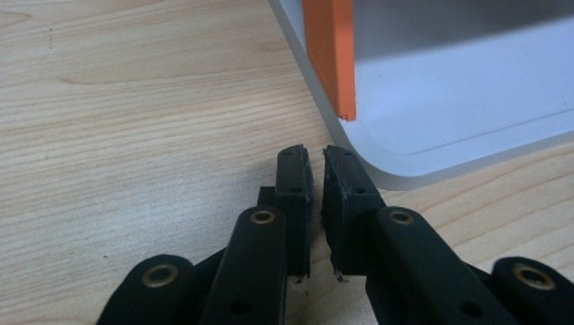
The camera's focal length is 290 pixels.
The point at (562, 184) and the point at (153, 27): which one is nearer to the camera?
The point at (562, 184)

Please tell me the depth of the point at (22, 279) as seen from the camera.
Approximately 3.7 inches

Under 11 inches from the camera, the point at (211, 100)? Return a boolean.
True

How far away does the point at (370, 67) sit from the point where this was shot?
Approximately 5.4 inches

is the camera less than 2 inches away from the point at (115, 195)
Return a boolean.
False

